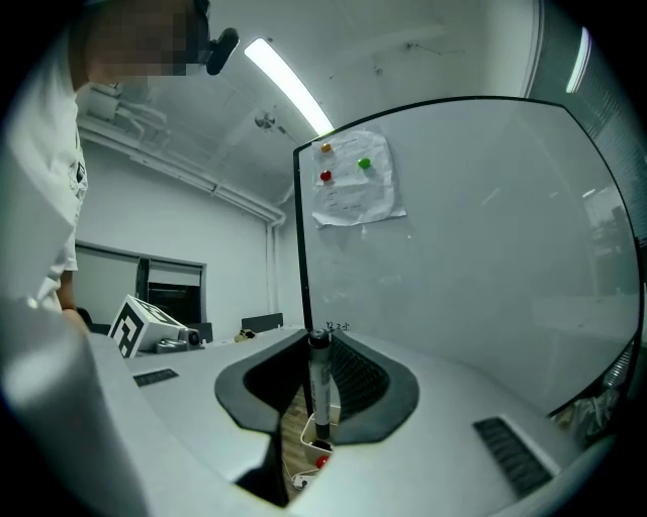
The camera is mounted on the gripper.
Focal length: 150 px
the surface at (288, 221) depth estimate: 117.1 in.
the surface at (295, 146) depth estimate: 84.5 in.
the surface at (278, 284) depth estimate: 109.6 in.
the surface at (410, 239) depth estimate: 10.3 in.
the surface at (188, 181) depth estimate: 58.0 in.
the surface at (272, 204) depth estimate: 102.8 in.
